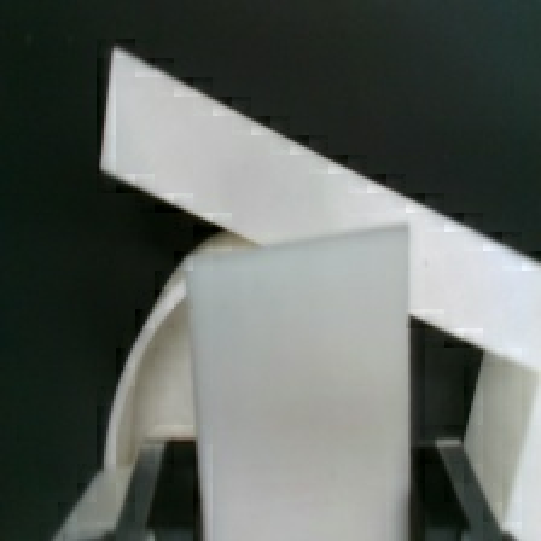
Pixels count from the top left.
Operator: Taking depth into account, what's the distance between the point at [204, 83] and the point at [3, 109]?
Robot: 7.4 centimeters
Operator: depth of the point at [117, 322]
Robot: 15.4 centimeters
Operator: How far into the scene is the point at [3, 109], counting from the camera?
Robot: 14.2 centimeters
